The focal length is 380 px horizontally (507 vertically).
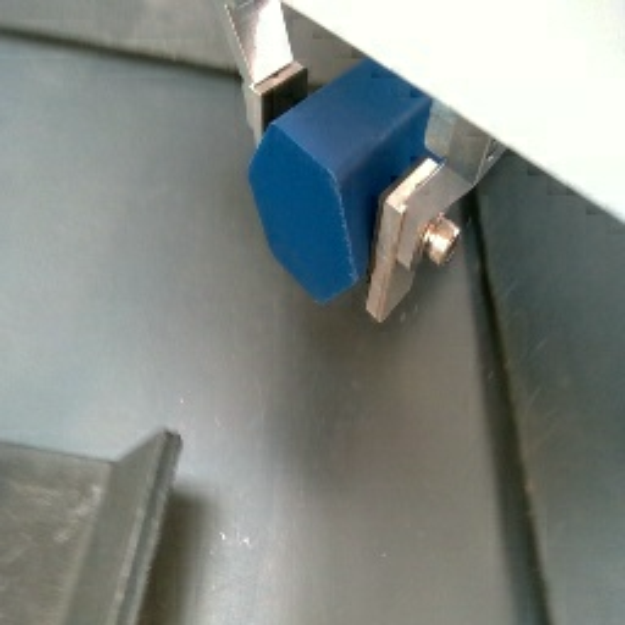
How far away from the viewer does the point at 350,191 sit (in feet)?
0.368

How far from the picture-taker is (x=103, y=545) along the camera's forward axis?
110mm

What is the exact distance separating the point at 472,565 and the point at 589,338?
77 mm

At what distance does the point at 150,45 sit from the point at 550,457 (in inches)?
11.41

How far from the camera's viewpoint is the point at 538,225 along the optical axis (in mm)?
177

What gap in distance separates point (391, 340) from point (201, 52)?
0.197 m

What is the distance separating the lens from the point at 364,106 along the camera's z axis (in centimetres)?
12.4

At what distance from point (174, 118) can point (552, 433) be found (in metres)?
0.237

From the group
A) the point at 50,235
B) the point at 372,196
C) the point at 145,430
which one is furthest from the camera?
the point at 50,235

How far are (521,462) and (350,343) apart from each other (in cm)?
7.6

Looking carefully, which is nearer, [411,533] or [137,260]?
[411,533]

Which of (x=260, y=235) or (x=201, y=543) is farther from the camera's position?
(x=260, y=235)

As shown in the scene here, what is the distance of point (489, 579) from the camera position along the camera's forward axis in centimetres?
13.3

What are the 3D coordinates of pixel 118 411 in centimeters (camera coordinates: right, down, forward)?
(-7.4, 2.9, 15.1)

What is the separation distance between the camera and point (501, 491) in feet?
0.482

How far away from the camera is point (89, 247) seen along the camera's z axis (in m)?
0.188

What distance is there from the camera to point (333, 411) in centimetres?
15.8

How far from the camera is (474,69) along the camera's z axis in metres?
0.069

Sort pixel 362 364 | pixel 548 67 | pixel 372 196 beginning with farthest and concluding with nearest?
pixel 362 364, pixel 372 196, pixel 548 67

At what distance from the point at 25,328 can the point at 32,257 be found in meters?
0.032

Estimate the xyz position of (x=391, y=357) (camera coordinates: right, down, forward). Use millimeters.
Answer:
(39, 14, 172)

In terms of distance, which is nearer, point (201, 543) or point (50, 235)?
point (201, 543)

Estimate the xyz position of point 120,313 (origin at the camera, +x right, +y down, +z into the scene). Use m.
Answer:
(-0.083, 0.000, 0.172)
